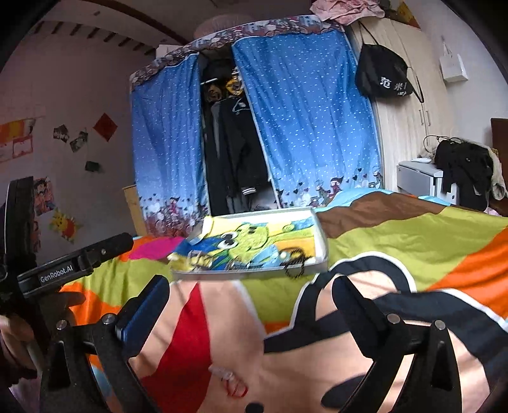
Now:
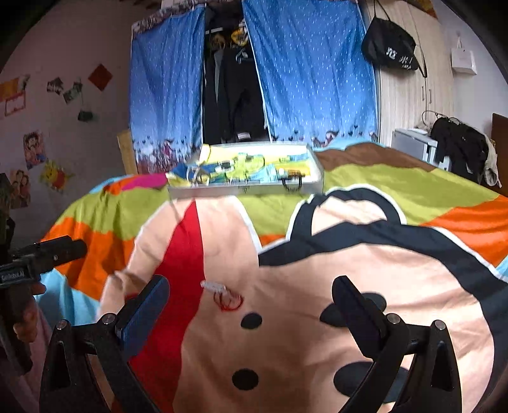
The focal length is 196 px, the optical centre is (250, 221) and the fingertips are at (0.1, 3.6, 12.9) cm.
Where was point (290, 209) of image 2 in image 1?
[294, 293]
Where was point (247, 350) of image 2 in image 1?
out of view
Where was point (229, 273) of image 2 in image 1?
[235, 359]
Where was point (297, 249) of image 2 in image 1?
[301, 336]
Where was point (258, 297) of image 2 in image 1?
[262, 386]
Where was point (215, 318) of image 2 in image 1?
[222, 403]
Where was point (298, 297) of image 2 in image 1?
[302, 383]
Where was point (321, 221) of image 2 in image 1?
[325, 304]
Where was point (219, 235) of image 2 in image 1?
[224, 321]
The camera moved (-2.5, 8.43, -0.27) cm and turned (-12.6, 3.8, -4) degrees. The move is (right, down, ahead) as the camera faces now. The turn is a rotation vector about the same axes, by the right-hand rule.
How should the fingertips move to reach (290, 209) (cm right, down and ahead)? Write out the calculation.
Match in image 1: (294, 293)
Lens distortion: too large to triangulate
Estimated depth ≈ 36.7 cm
Right of the camera = (x − centre x) × depth ÷ focal length = (290 − 250) × 36.7 ÷ 196 = 7.5 cm
Down from the camera = (y − centre y) × depth ÷ focal length = (209 − 221) × 36.7 ÷ 196 = -2.2 cm
From the fingertips = (right, down, depth) − fingertips = (7.5, -2.2, 36.7) − (0.1, 3.6, 12.9) = (7.4, -5.8, 23.8) cm
If I closed now, would that point be between the fingertips? no
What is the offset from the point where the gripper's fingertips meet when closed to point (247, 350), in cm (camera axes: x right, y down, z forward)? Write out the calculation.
Match in image 1: out of view, so can't triangulate
Estimated depth ≈ 19.1 cm
Right of the camera ≈ -0.4 cm
Down from the camera ≈ 15.0 cm
From the fingertips = (right, down, depth) − fingertips = (-0.4, 15.0, 19.1) − (0.1, 3.6, 12.9) = (-0.5, 11.4, 6.2) cm
If I closed now, would that point be between the fingertips? no
